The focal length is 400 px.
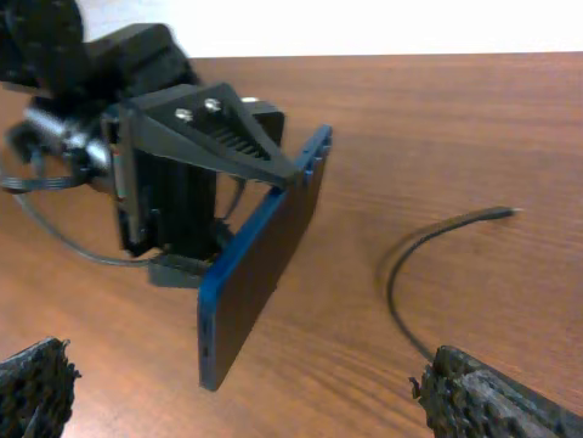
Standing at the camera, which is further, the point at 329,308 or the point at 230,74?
the point at 230,74

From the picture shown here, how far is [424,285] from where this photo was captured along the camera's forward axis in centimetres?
33.0

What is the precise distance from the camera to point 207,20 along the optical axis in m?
0.612

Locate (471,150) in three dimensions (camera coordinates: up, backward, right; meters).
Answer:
(0.066, -0.399, 0.173)

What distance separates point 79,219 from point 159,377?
0.286 meters

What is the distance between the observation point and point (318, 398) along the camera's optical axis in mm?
299

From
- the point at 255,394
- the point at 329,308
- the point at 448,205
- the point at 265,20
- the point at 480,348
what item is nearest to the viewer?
the point at 480,348

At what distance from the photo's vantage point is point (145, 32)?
28.0 centimetres

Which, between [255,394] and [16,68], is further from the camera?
[255,394]

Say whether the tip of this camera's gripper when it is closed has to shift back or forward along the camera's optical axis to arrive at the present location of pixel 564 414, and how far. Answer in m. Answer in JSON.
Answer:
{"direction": "back", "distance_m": 0.028}

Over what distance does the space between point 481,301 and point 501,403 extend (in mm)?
261

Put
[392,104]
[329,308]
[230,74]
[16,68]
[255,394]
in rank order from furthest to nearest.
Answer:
[230,74]
[392,104]
[329,308]
[255,394]
[16,68]

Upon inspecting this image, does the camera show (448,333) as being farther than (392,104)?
No

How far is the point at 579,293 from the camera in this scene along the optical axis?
0.970 feet

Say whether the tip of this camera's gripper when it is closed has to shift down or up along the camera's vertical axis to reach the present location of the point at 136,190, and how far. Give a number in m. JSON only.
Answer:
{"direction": "up", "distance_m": 0.050}

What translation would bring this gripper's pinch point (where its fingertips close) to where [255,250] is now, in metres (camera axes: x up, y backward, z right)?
(0.021, -0.077, -0.006)

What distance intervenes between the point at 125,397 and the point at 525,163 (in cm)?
41.6

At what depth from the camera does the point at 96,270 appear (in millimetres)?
450

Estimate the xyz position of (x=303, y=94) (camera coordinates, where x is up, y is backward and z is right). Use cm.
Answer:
(16.8, -53.7, 1.4)

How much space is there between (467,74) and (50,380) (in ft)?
1.634

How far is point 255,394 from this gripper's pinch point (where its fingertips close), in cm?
24.4

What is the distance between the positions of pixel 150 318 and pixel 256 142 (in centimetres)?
26.2

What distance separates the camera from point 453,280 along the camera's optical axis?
326mm

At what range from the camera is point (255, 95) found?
0.571m

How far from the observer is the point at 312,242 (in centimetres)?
38.6

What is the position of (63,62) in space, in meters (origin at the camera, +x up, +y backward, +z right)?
(0.093, -0.221, -0.136)

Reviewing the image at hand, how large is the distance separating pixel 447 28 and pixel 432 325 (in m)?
0.346
